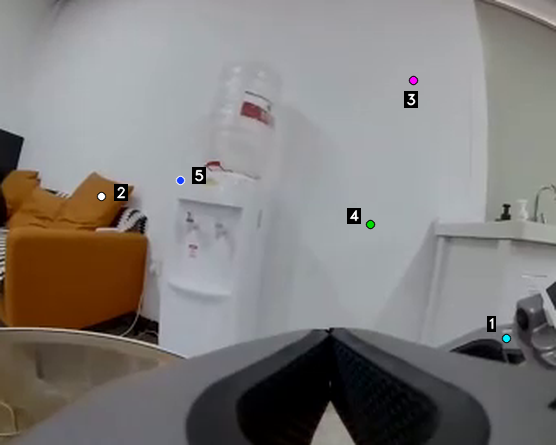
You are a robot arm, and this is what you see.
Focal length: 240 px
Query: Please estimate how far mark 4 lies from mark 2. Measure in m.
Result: Approximately 1.383 m.
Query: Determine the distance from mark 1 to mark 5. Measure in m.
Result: Approximately 1.347 m.
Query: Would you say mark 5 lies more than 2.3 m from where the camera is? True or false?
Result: False.
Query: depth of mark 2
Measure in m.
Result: Approximately 1.234 m.
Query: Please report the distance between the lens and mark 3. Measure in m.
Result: Approximately 0.988 m.
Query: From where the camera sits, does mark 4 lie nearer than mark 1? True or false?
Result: False.
